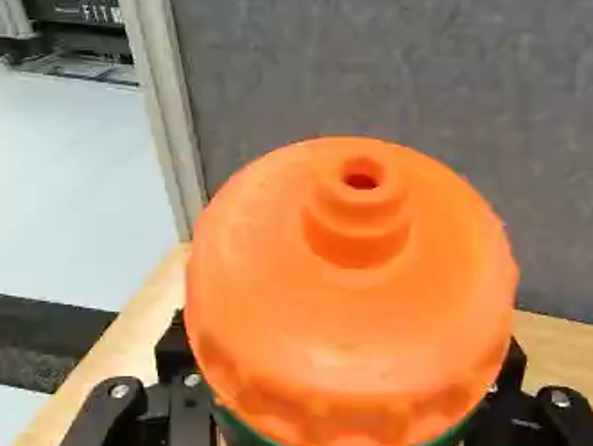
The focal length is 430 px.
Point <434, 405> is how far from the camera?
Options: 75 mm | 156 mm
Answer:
75 mm
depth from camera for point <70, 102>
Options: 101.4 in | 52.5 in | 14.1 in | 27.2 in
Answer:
101.4 in
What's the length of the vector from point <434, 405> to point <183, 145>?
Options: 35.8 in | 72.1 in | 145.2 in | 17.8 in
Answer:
17.8 in
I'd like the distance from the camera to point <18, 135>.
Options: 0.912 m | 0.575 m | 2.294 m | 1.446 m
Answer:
2.294 m
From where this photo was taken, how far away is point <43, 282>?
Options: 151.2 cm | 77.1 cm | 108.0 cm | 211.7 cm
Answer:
151.2 cm
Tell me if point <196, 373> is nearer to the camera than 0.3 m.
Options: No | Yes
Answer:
Yes
